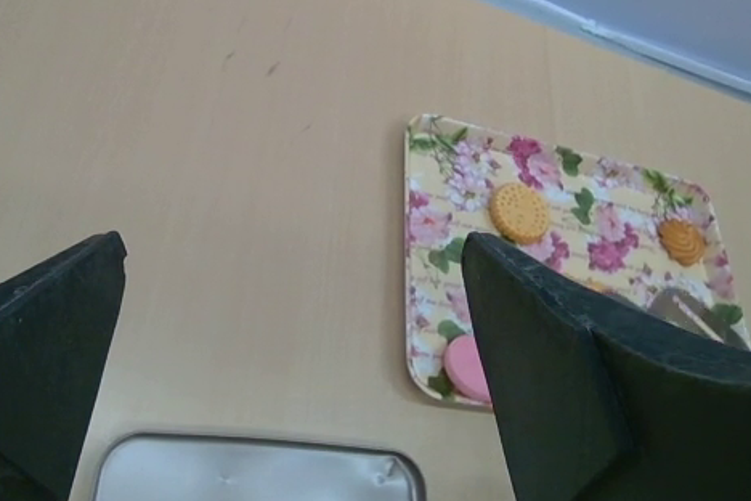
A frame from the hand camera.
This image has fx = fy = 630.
Input: Which image half, left or right, should the arm drop a lid in so it is on the other side from the part of the floral tray @ column 607, row 203?
Output: left
Input: If this photo were flipped top-to-bottom, on which side of centre would the round orange cookie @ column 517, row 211 be: left or right?
Output: right
Input: To open up the sideways distance to the round orange cookie, should the arm shift left or right as seen by the wrist camera?
Output: left
